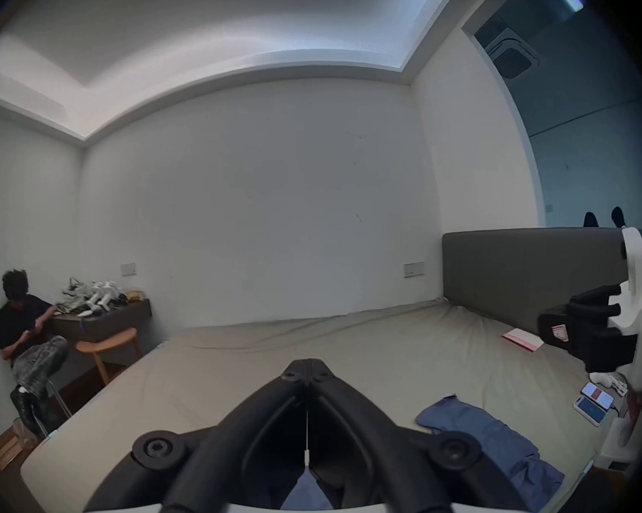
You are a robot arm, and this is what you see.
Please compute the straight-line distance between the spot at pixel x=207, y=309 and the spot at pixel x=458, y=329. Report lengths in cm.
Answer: 157.9 cm
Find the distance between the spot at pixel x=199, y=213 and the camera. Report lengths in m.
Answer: 1.293 m
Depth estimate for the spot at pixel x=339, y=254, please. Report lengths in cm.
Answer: 141.2 cm
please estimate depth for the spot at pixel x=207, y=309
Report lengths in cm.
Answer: 132.3 cm
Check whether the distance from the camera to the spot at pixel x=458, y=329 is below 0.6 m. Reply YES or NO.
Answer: NO
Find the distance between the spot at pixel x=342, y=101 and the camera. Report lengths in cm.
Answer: 137.3 cm
